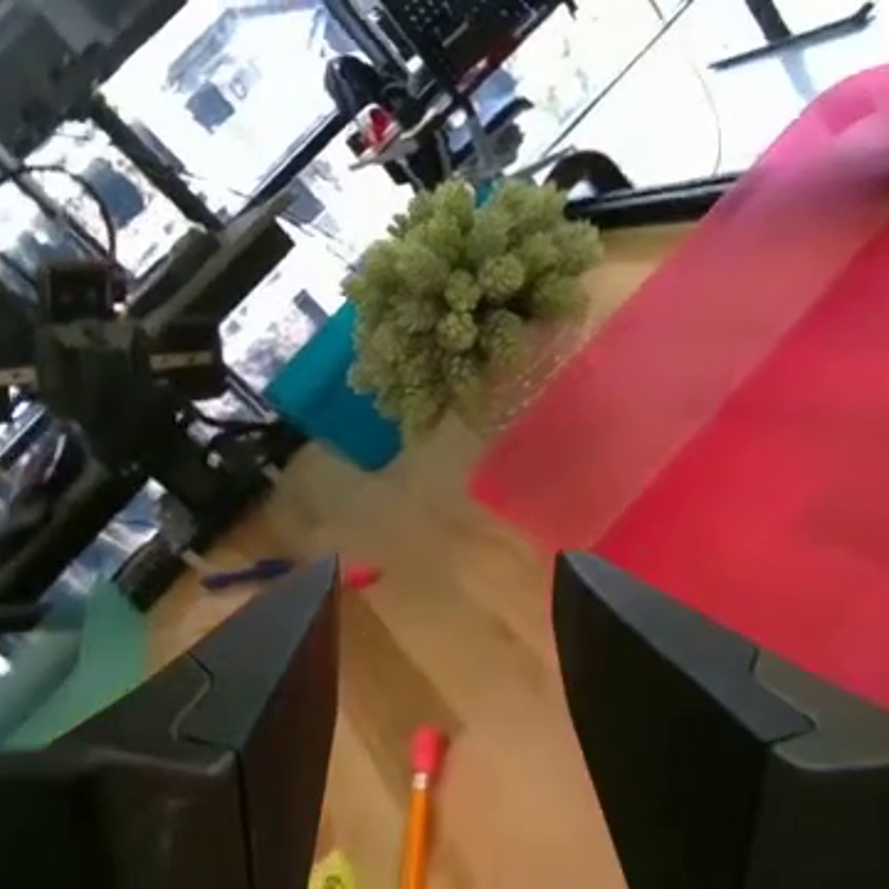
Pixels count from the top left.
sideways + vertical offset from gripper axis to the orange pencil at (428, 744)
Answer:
Shift 1.0 cm right and 18.2 cm down.
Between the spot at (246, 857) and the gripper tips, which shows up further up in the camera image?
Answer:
The gripper tips are further up in the camera image.
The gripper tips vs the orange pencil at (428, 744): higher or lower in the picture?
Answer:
In the picture, the gripper tips appear higher than the orange pencil at (428, 744).
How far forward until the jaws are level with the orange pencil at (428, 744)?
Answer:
Looks like 17.9 cm.
